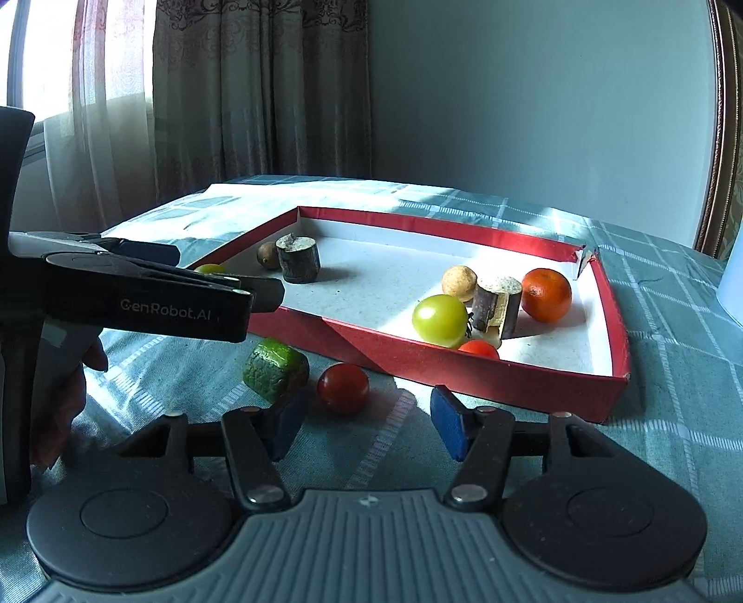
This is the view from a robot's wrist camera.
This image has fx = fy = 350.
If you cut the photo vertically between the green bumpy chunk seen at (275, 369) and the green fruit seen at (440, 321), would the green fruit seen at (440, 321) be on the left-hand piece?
no

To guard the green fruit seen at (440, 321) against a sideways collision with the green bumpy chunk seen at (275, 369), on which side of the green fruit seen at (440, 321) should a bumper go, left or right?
left

